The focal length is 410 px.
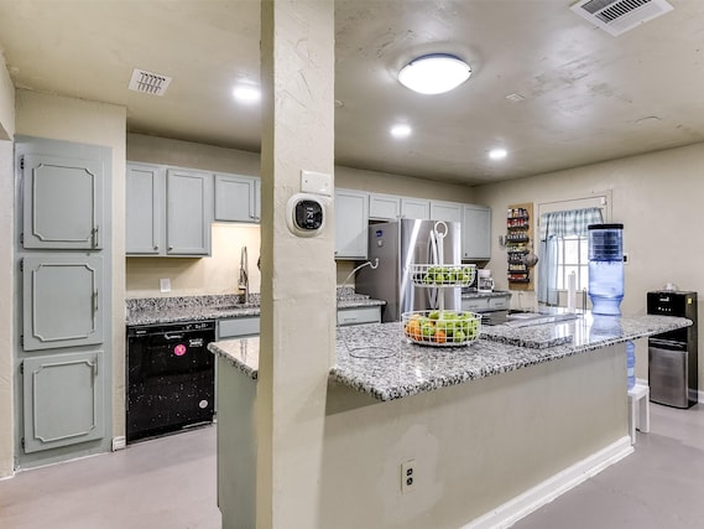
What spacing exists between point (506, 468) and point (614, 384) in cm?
118

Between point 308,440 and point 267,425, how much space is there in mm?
162

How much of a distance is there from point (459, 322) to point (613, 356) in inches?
65.7

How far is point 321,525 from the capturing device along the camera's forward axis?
1496mm

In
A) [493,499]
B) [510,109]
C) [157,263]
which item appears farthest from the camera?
[157,263]

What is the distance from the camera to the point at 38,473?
2.69 meters

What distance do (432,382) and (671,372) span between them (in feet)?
12.5

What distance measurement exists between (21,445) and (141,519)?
1.17 meters

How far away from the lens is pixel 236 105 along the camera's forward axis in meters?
3.04

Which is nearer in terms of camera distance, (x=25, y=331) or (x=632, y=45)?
(x=632, y=45)

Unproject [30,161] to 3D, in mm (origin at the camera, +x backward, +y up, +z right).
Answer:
(-2729, 660, -2066)

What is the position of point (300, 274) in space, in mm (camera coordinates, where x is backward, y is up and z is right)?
(-1383, -33, -172)

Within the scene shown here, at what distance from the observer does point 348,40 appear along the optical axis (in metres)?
2.13

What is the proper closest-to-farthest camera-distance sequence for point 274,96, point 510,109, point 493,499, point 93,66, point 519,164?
point 274,96 < point 493,499 < point 93,66 < point 510,109 < point 519,164

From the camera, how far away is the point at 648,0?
1758 mm

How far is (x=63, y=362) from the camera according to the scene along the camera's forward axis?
2834 mm

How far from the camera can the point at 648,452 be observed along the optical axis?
2788 mm

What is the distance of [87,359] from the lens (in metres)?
2.90

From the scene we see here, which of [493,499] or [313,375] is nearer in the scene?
[313,375]

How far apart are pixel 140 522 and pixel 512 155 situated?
14.3 ft

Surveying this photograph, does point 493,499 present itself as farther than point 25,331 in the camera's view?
No

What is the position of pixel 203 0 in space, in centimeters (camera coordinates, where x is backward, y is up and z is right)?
(-182, 115, -65)

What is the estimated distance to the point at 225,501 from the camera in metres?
1.91
